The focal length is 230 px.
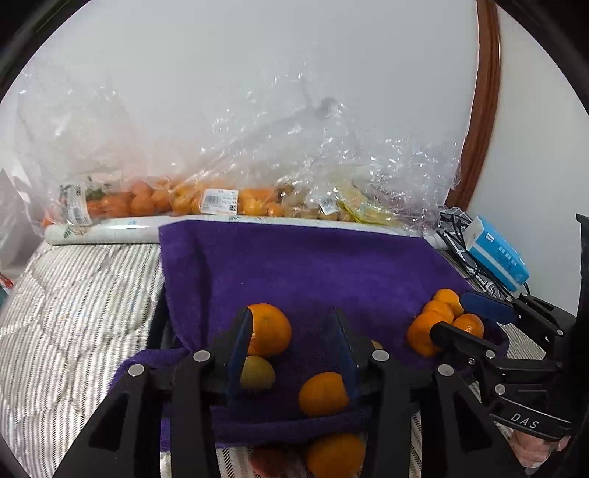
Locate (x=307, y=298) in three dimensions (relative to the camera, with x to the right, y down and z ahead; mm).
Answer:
(17, 40, 213)

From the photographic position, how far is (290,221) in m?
0.269

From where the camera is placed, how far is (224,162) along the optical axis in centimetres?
30.4

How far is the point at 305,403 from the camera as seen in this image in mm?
113

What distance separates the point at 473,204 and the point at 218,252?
0.692 meters

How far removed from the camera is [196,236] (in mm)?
219

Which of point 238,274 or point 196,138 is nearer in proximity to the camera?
point 238,274

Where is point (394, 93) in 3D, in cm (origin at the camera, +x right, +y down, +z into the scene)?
(21.4, -33.3, 34.1)

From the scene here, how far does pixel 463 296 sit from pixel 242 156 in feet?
1.072

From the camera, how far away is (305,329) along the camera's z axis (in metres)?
0.182

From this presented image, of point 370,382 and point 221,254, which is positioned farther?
point 221,254

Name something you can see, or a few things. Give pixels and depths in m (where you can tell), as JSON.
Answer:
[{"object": "striped bed cover", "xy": [74, 313]}, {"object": "yellow-green fruit", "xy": [258, 373], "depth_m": 0.127}]

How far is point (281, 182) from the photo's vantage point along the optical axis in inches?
13.42

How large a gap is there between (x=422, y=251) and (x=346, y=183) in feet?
0.500

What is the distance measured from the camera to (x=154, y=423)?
0.167 ft

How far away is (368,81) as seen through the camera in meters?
0.317

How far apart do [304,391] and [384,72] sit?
20.25 inches

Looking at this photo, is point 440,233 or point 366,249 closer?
point 366,249
